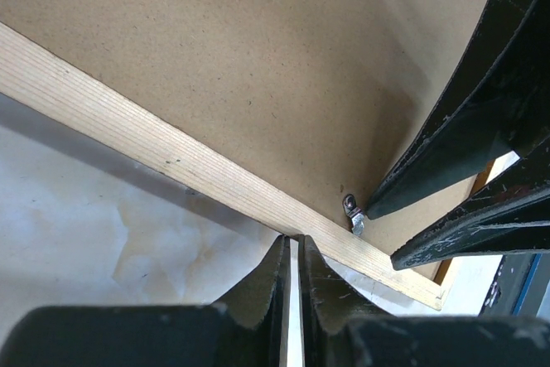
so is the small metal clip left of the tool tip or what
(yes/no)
no
